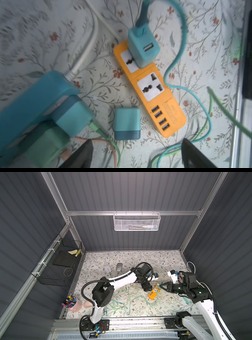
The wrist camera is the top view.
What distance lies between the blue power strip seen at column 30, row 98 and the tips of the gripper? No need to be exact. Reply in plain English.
0.13 meters.
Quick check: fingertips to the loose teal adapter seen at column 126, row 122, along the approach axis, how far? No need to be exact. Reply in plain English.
0.05 meters from the fingertips.
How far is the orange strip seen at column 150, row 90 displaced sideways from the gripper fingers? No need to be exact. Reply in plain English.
It comes to 0.02 meters to the right.
